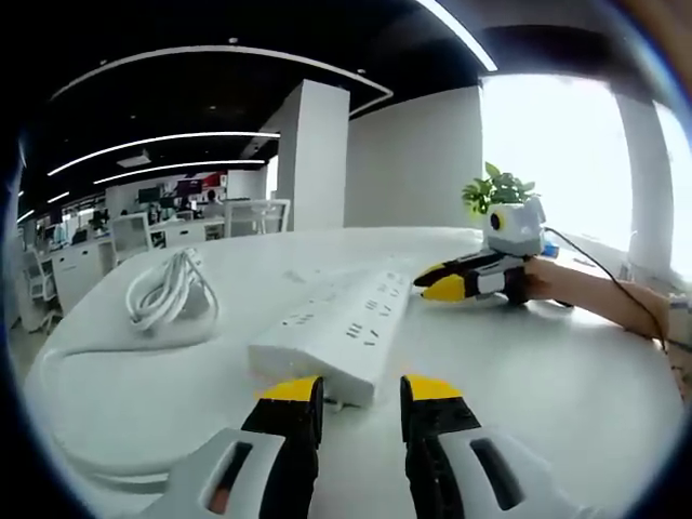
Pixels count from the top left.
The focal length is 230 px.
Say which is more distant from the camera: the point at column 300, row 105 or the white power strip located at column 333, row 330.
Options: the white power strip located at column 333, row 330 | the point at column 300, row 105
the point at column 300, row 105

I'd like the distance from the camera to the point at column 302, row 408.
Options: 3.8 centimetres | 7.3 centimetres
7.3 centimetres

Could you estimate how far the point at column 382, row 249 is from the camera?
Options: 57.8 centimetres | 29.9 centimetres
57.8 centimetres

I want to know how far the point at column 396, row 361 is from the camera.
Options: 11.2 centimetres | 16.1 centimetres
16.1 centimetres

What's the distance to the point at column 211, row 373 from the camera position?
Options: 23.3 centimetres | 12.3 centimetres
12.3 centimetres

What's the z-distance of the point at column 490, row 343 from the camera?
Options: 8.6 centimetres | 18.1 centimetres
18.1 centimetres

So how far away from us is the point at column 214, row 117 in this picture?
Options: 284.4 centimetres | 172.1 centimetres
284.4 centimetres

